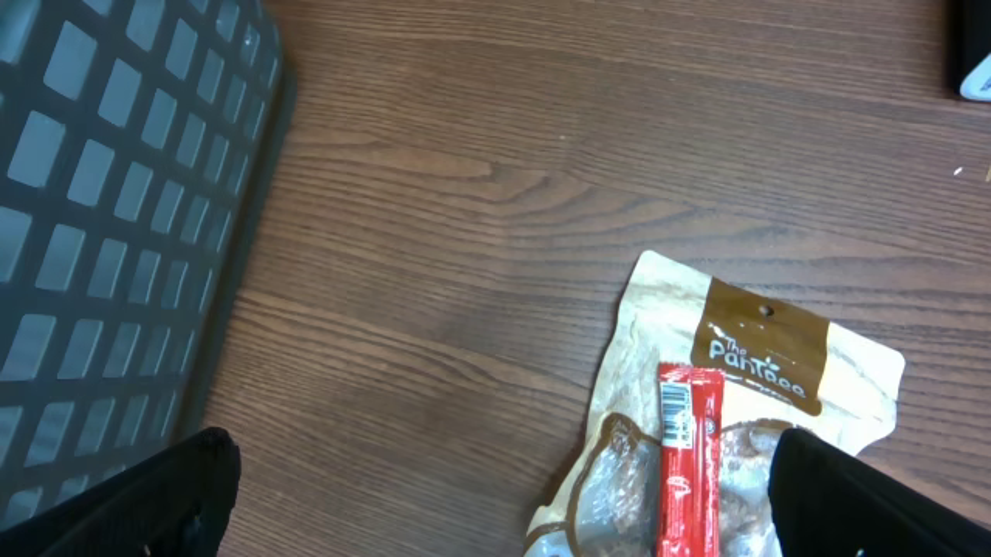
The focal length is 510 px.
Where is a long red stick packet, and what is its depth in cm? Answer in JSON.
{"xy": [689, 384], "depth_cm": 26.4}
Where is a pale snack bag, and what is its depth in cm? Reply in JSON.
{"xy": [813, 378], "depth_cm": 26.8}
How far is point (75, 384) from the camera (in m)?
0.218
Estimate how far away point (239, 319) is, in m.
0.342
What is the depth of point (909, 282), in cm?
28.8
